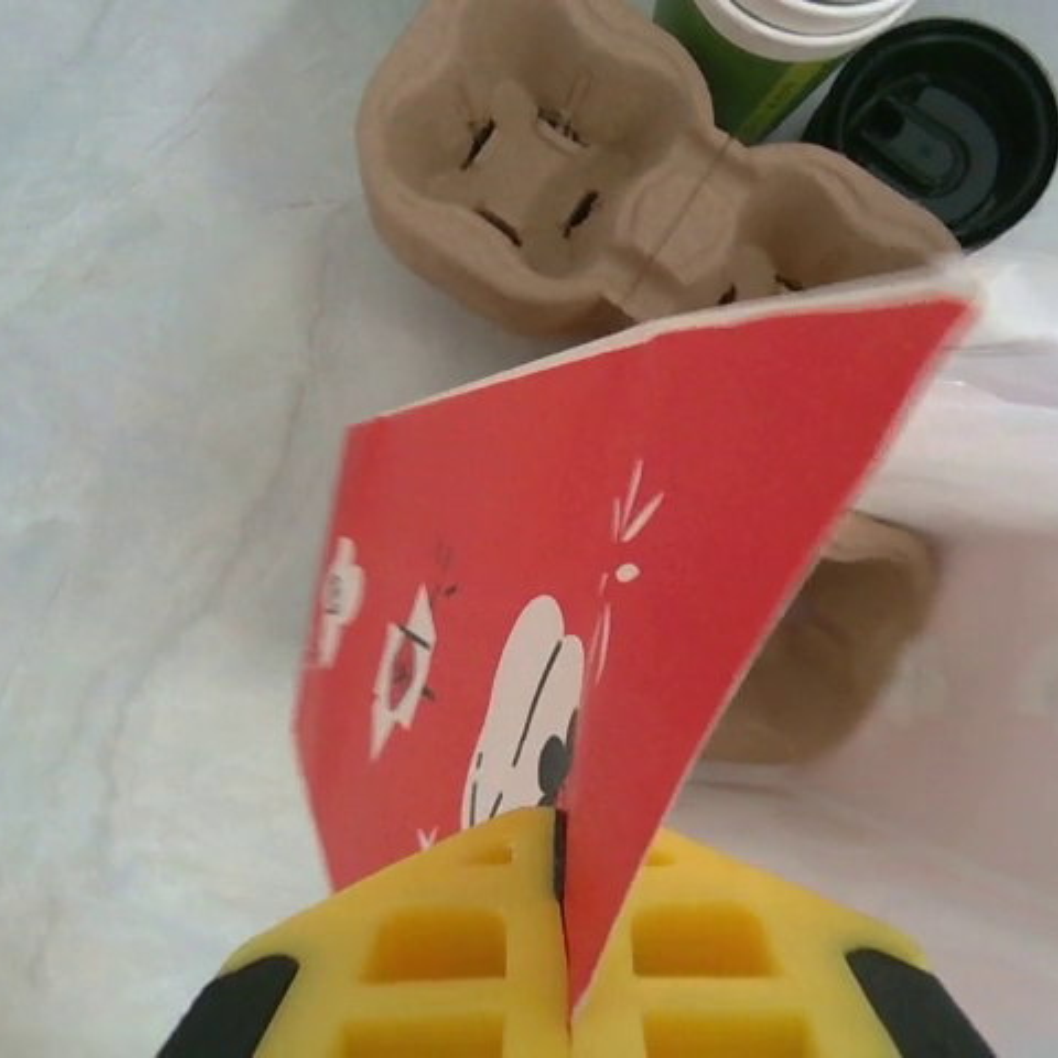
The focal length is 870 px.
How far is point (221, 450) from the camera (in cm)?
35.1
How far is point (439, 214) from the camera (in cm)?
27.6
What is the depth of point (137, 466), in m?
0.347
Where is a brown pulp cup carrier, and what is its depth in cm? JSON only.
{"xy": [552, 170], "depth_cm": 31.9}
